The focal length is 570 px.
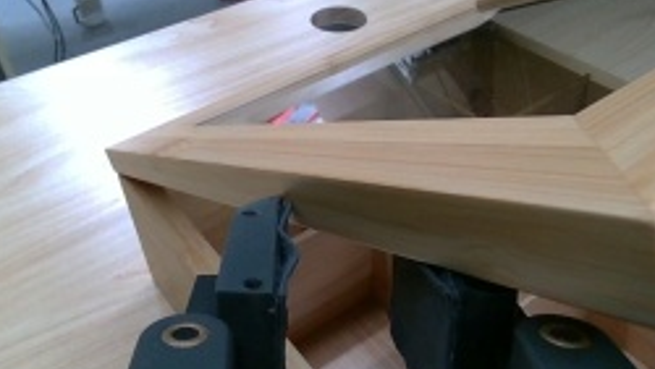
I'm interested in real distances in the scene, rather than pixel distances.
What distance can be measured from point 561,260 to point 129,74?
429 mm

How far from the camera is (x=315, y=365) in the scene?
0.250 meters

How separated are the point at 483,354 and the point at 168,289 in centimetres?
21.2

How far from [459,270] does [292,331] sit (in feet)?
0.589

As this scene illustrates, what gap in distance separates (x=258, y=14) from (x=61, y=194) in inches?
10.21

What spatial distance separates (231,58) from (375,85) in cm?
19.6

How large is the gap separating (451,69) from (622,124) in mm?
256

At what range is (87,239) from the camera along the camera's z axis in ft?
1.026

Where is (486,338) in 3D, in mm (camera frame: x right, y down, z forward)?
(22, 21, 78)

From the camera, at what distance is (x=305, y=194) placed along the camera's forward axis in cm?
11.6

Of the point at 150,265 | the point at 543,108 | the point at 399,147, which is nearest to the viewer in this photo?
the point at 399,147

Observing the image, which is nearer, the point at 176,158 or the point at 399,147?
the point at 399,147

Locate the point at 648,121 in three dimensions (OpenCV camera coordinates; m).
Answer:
(0.044, -0.009, 0.082)

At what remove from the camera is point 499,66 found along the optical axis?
338 mm

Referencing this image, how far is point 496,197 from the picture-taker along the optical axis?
7.3cm

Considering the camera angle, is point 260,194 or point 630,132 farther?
point 260,194

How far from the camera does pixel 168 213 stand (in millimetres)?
224

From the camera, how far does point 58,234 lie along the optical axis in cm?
31.6

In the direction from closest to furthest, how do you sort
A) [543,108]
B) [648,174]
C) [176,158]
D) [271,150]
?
1. [648,174]
2. [271,150]
3. [176,158]
4. [543,108]

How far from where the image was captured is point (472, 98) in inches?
13.73

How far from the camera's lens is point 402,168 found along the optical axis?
9.2 cm

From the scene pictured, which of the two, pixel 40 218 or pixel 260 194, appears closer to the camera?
pixel 260 194

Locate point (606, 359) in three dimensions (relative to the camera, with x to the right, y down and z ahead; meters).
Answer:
(0.032, 0.020, 0.066)
